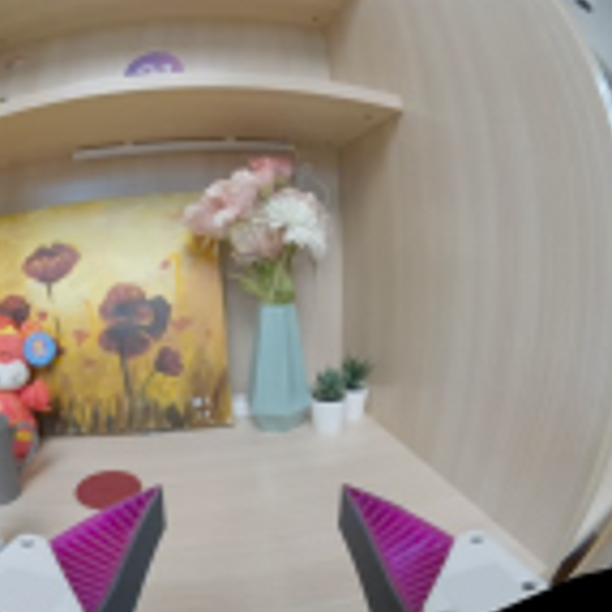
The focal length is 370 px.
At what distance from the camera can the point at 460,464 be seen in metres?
0.406

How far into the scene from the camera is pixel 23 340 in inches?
17.60

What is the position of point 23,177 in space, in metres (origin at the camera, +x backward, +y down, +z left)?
(-0.527, -0.265, 0.515)

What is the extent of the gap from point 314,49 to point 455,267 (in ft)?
1.955

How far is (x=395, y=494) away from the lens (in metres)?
0.404

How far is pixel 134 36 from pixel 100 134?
296 millimetres

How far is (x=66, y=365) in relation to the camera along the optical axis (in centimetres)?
50.7

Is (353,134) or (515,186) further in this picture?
(353,134)

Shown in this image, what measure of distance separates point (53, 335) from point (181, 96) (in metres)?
0.420

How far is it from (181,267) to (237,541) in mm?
428

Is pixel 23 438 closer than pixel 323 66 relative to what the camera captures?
Yes

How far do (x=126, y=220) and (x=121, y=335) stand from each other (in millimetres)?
196

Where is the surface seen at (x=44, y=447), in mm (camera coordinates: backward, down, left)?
(-461, 221, 413)

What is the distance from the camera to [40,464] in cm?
40.8

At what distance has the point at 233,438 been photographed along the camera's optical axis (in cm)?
55.5

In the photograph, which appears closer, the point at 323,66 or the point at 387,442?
the point at 387,442

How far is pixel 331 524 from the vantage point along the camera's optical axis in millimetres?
350

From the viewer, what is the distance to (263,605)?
0.232 m

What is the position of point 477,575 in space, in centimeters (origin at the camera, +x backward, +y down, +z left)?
(-7.2, 6.9, -5.1)

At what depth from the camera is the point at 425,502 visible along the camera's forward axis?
38.1 centimetres

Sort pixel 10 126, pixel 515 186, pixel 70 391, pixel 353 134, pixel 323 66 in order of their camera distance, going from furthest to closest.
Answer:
pixel 323 66, pixel 353 134, pixel 70 391, pixel 10 126, pixel 515 186

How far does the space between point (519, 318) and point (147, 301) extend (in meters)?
0.524

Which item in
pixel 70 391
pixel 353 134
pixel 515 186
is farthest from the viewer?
pixel 353 134
